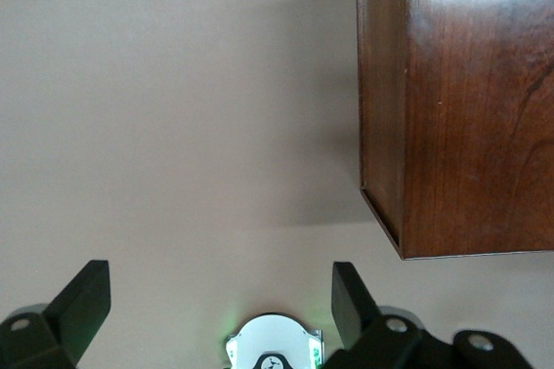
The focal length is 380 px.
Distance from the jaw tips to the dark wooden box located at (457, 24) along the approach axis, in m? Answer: 0.243
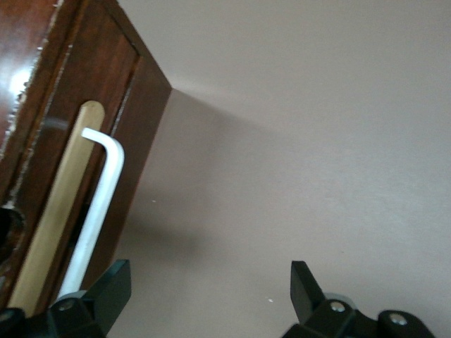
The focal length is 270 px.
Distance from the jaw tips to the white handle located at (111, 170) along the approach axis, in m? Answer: 0.028
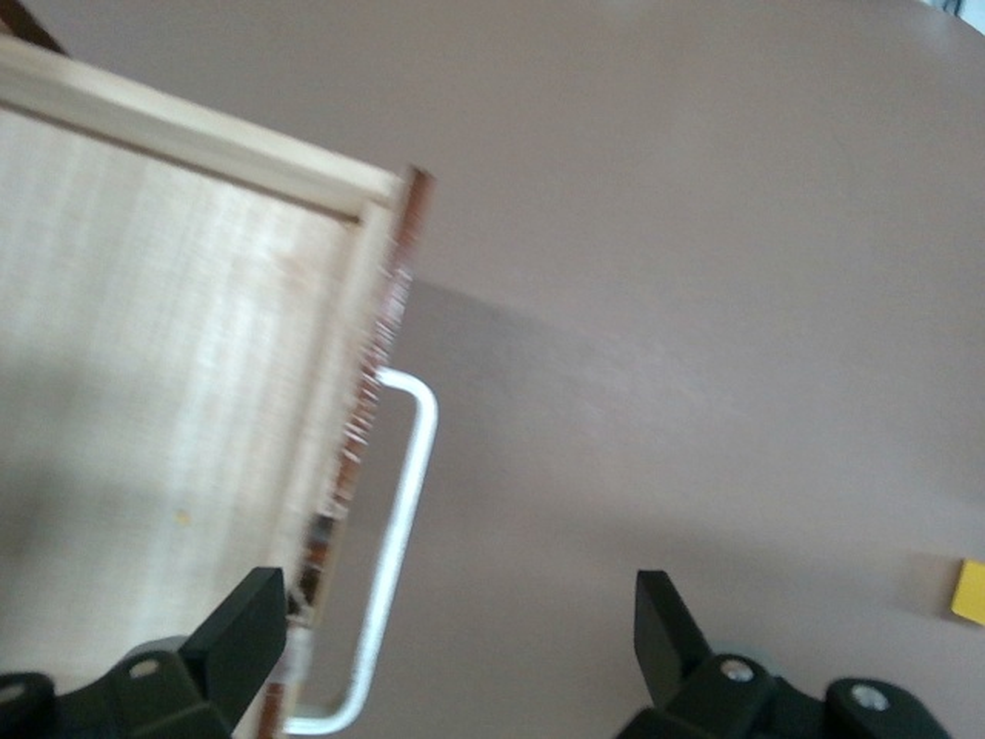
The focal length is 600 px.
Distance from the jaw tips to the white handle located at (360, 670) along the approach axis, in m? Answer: 0.102
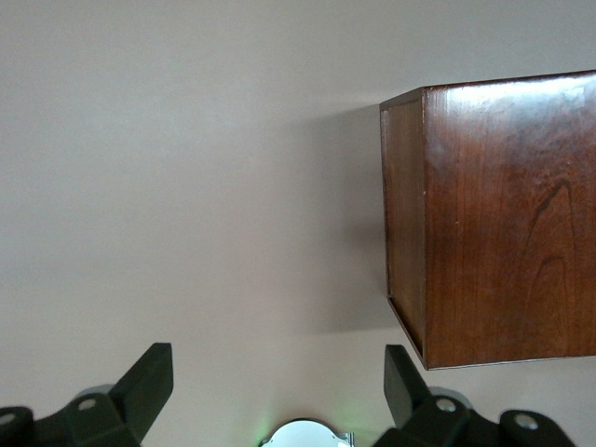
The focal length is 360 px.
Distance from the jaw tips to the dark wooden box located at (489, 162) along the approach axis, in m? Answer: 0.249
